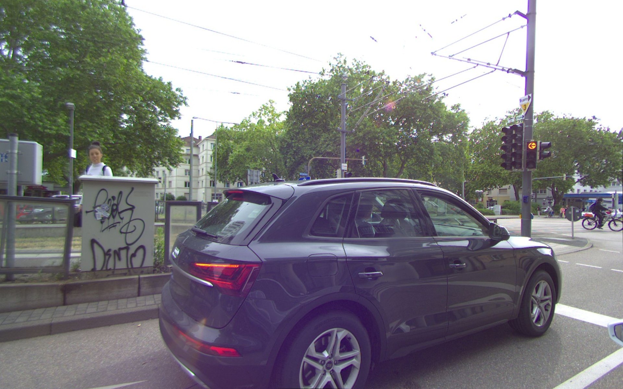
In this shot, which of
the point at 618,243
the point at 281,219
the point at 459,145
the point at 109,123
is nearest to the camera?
the point at 281,219

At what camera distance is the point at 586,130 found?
193 ft

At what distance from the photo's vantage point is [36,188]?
168 feet

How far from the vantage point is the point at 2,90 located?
19385 mm

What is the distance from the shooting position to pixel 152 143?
1206 inches

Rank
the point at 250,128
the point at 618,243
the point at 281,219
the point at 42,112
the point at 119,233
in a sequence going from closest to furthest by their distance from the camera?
the point at 281,219 → the point at 119,233 → the point at 618,243 → the point at 42,112 → the point at 250,128

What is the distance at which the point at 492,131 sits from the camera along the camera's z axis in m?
77.1

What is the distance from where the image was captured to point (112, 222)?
4.08m

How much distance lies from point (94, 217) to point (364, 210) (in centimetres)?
333

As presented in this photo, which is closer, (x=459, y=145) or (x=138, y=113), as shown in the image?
(x=138, y=113)

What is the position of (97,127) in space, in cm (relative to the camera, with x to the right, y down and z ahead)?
(-1689, -524, 2496)

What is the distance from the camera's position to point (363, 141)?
35548mm

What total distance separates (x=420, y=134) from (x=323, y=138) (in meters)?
13.1

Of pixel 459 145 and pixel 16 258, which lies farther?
pixel 459 145

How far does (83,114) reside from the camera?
24748mm

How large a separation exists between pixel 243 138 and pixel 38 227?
186ft

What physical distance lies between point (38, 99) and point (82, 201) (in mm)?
25573

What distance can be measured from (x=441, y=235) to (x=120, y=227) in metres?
3.84

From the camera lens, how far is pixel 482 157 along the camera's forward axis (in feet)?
245

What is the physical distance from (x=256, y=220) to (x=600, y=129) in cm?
8135

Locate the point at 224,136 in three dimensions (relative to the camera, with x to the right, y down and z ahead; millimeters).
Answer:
(-18061, -11665, 64682)

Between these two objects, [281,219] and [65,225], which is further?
[65,225]

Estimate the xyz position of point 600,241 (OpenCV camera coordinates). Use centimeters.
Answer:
(1091, 161, 1216)
